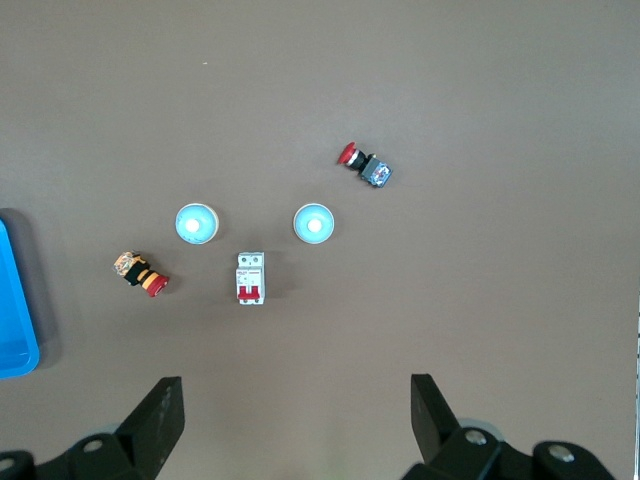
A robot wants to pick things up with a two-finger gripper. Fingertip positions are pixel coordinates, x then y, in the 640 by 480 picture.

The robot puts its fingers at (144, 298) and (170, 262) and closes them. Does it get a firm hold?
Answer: Yes

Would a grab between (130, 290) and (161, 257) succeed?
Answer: Yes

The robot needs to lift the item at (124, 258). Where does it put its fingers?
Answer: [[133, 289], [154, 253]]

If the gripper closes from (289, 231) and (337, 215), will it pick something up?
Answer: Yes

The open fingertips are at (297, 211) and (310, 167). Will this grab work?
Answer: No

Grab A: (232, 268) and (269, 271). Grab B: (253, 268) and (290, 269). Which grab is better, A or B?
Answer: A

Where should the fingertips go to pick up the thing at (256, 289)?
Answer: [[232, 278], [269, 278]]

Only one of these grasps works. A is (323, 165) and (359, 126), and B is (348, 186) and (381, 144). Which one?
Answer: B

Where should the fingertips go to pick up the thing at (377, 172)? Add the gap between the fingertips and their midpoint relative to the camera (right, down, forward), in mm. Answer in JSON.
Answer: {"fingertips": [[353, 180], [375, 150]], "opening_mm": 57, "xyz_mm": [66, -119, 604]}

